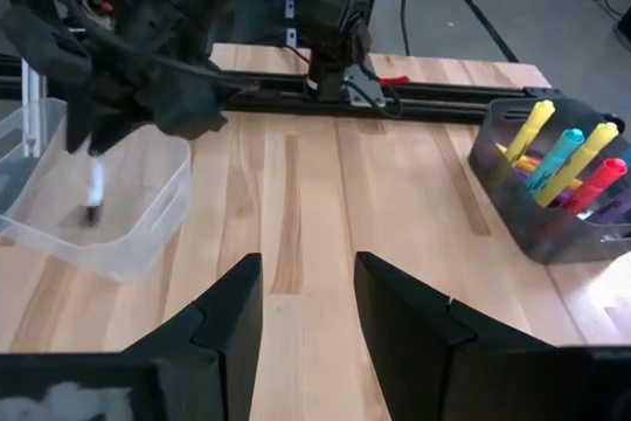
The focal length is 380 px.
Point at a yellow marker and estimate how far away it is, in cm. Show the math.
Pixel: (543, 110)
Opposite edges: (507, 159), (549, 101)
Size in pixels = √((549 − 507)² + (159 − 101)²) = 72 px
Actual size ≈ 7.5 cm
Distance = focal length × actual size / size in pixels = 380 × 7.5 / 72 = 39.6 cm
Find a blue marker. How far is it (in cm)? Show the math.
Pixel: (569, 142)
Opposite edges: (527, 189), (579, 130)
Size in pixels = √((579 − 527)² + (189 − 130)²) = 79 px
Actual size ≈ 7.8 cm
Distance = focal length × actual size / size in pixels = 380 × 7.8 / 79 = 37.5 cm
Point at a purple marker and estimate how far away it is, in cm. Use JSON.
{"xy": [629, 199], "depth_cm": 36.9}
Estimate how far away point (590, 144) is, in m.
0.382
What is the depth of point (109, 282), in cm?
36.4
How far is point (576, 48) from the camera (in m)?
2.617
